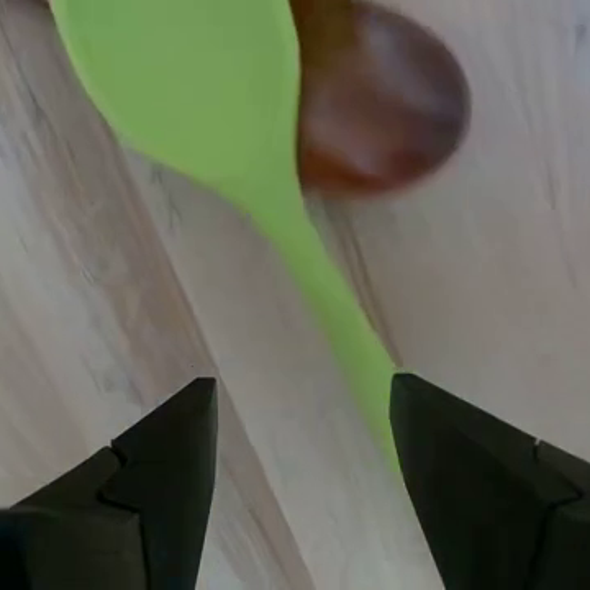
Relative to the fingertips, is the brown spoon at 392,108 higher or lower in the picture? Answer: higher
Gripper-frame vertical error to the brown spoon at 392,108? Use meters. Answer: 0.055 meters up
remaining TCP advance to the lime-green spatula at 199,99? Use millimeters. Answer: 21 millimeters
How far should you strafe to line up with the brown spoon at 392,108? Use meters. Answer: 0.021 meters right
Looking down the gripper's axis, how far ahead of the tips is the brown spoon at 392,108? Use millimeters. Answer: 28 millimeters
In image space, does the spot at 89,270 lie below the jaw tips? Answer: no
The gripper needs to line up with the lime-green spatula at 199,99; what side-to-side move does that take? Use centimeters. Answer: 2.1 centimeters left
